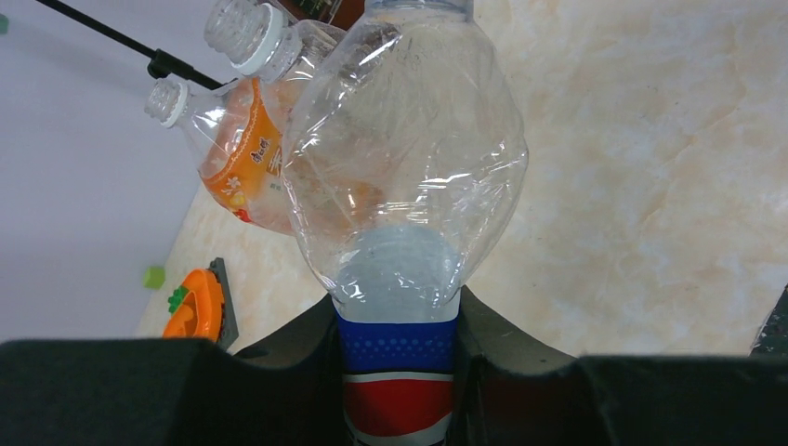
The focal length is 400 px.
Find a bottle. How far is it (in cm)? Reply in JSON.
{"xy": [406, 102], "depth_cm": 9.3}
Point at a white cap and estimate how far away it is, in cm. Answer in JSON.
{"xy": [247, 69], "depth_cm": 17.0}
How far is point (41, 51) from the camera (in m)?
0.500
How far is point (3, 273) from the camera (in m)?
0.548
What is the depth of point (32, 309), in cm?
58.3
